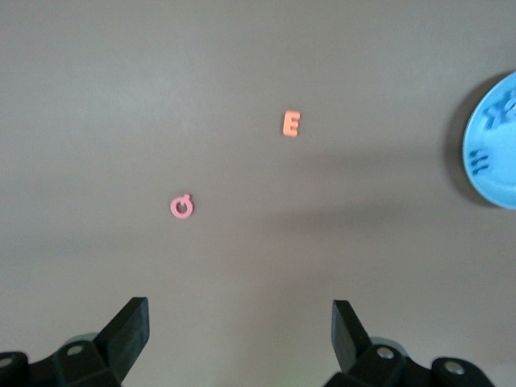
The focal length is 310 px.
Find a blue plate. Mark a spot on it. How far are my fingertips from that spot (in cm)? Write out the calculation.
Where the fingertips would meet: at (240, 315), depth ≈ 16.4 cm
Blue plate: at (489, 136), depth ≈ 44.4 cm
Forward = object depth − fingertip depth = 44.4 − 16.4 = 28.0 cm
Right of the fingertips ≈ 33.9 cm
Down from the fingertips ≈ -14.9 cm
Total distance = √(forward² + right² + down²) = √(28.0² + 33.9² + (-14.9)²) = 46.4 cm
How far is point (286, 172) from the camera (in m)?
0.461
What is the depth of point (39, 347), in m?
0.531
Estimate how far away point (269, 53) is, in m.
0.423
